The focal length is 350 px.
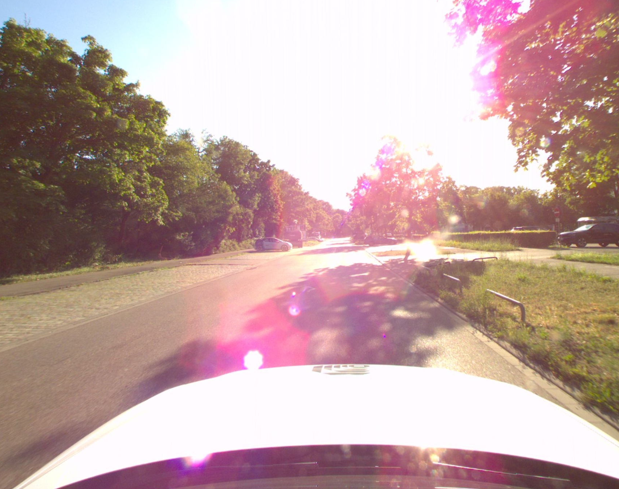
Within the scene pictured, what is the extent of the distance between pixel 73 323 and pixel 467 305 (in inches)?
304

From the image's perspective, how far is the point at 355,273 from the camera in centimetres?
1414

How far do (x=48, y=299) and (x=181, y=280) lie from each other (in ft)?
14.7

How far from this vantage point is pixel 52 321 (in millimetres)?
7891

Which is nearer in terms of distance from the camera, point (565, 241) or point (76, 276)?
point (76, 276)

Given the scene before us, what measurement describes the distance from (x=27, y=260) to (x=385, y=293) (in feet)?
52.4

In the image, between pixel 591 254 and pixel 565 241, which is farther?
pixel 565 241

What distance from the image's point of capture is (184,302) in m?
9.31

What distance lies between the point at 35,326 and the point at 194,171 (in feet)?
80.1

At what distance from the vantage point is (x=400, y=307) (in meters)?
7.27

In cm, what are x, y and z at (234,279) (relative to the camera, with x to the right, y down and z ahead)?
(-285, 135, 1411)

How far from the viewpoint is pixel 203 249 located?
105 feet

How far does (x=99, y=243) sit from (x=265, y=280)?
42.0ft

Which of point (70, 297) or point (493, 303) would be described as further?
point (70, 297)

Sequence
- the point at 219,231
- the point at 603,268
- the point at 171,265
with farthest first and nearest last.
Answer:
the point at 219,231 → the point at 171,265 → the point at 603,268

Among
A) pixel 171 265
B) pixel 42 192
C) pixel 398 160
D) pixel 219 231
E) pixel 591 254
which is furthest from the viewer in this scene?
pixel 219 231

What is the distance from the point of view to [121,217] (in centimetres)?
2843

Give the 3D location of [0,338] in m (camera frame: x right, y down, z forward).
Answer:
(-5.26, 1.58, 6.54)

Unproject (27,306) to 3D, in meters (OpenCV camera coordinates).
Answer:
(-7.15, 1.54, 9.68)

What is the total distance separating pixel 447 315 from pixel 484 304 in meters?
0.75

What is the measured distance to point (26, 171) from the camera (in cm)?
1706

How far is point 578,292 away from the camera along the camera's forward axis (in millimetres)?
7457

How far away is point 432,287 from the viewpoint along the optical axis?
8.96m
